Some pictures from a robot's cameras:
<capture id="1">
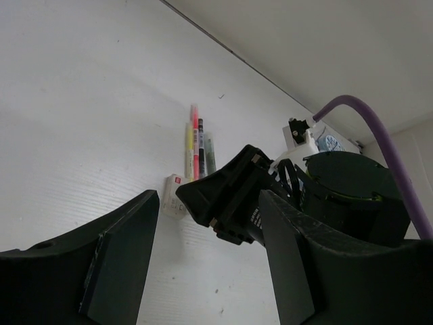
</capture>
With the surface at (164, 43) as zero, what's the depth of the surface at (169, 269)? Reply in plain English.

-0.134 m, approximately.

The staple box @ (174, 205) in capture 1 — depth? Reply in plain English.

The staple box @ (174, 205) in capture 1 sits about 0.352 m away.

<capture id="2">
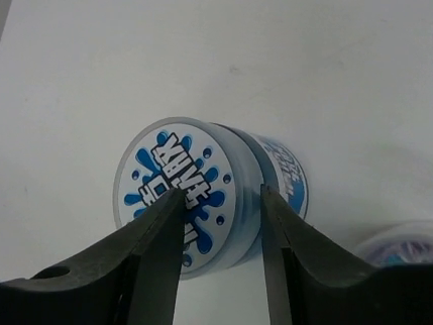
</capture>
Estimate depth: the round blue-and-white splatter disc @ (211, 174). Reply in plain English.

Around 0.145 m.

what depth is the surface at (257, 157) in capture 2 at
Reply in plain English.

The surface at (257, 157) in capture 2 sits about 0.162 m away.

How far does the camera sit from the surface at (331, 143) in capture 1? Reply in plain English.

About 0.586 m from the camera.

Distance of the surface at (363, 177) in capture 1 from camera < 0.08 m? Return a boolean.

False

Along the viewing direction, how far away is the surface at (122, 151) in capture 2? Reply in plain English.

Roughly 0.265 m.

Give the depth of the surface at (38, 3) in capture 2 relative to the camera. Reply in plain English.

Looks like 0.330 m.

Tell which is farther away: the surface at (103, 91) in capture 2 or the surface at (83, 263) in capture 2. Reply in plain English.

That's the surface at (103, 91) in capture 2.

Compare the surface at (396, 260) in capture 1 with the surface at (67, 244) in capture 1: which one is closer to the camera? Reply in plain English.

The surface at (396, 260) in capture 1, it seems.

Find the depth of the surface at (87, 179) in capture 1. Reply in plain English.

The surface at (87, 179) in capture 1 sits about 0.308 m away.

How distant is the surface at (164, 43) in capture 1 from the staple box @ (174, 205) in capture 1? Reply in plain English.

About 0.296 m.

